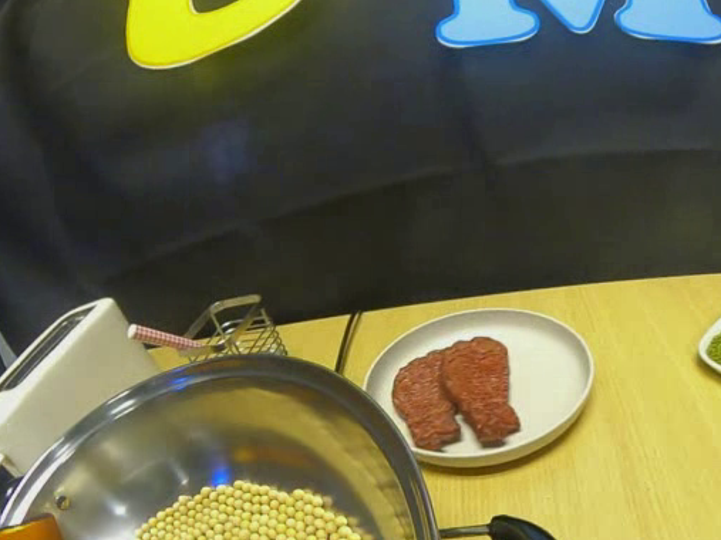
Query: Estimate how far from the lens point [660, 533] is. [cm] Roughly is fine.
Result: 20 centimeters.
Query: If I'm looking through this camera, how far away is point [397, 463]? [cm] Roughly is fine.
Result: 15 centimeters.
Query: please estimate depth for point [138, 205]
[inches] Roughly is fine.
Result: 25 inches.
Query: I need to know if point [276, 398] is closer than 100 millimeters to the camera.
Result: No.
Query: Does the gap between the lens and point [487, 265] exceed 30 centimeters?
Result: Yes.
